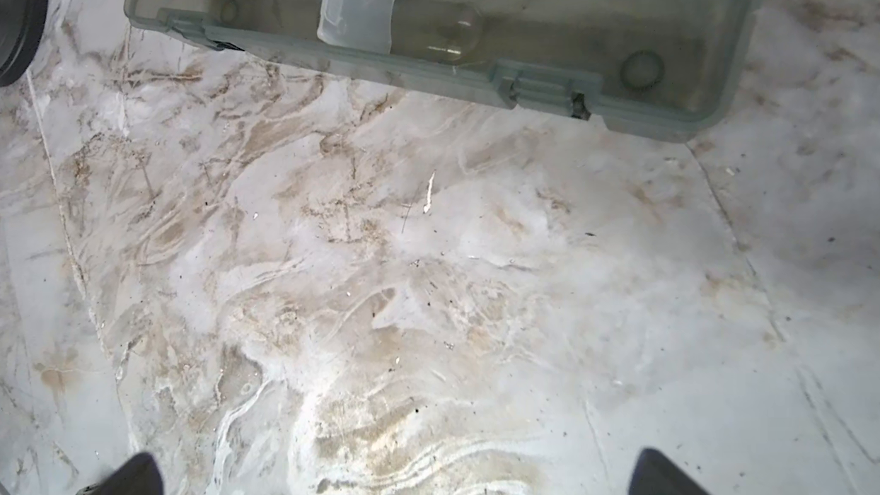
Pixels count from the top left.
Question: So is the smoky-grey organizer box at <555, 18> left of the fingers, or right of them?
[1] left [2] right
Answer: [2] right

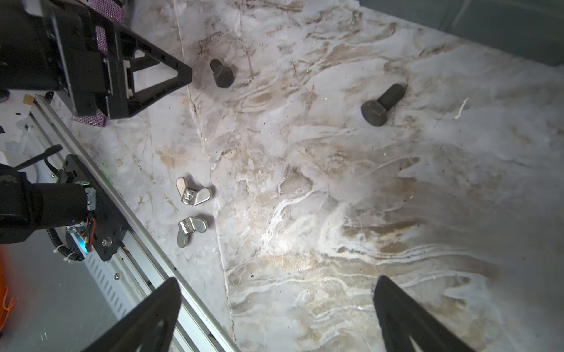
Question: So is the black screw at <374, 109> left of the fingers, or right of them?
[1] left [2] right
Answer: [2] right

